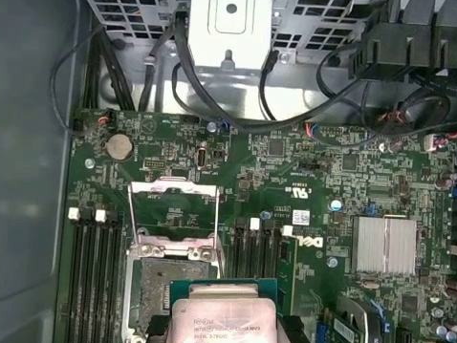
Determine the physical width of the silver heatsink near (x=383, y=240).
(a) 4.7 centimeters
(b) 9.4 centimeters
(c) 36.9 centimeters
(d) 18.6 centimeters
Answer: a
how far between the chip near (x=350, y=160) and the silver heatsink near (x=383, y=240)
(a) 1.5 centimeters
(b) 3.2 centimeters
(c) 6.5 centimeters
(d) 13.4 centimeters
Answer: c
